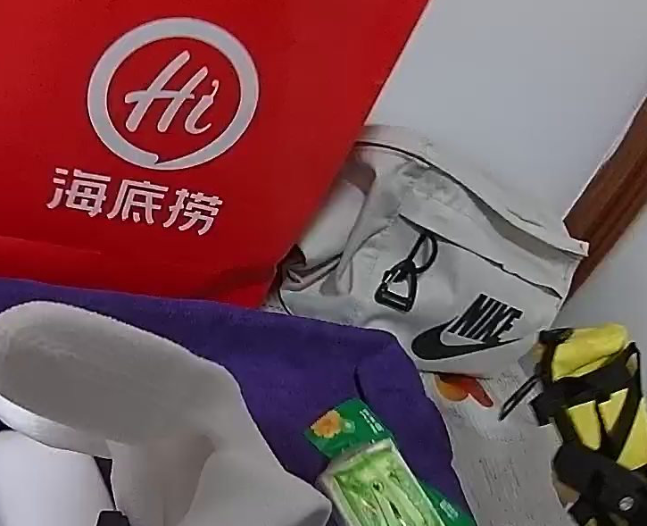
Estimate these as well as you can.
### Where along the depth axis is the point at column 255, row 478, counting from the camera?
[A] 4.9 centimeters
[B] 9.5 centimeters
[B]

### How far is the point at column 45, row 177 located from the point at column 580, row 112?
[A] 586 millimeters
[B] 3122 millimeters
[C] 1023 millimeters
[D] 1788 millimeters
[A]

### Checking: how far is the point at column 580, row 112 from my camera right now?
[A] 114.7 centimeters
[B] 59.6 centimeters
[B]

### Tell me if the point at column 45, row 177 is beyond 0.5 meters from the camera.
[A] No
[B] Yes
[A]

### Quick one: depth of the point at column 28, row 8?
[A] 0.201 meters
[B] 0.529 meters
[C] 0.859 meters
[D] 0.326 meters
[A]

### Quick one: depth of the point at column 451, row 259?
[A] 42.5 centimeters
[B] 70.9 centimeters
[A]

